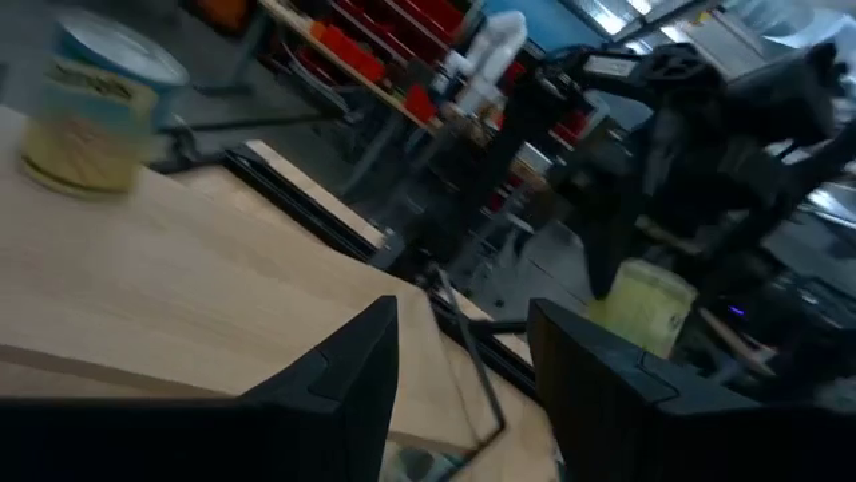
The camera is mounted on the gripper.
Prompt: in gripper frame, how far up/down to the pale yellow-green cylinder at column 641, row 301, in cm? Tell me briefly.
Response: Move the gripper 8.6 cm down.

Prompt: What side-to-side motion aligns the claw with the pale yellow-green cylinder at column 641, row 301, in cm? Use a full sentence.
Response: The off-center distance of the pale yellow-green cylinder at column 641, row 301 from the gripper centerline is 13.8 cm to the right.

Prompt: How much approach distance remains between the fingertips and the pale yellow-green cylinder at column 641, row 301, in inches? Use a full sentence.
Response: Along the gripper's pointing direction, the pale yellow-green cylinder at column 641, row 301 lies ahead of the fingertips by 6.9 in.

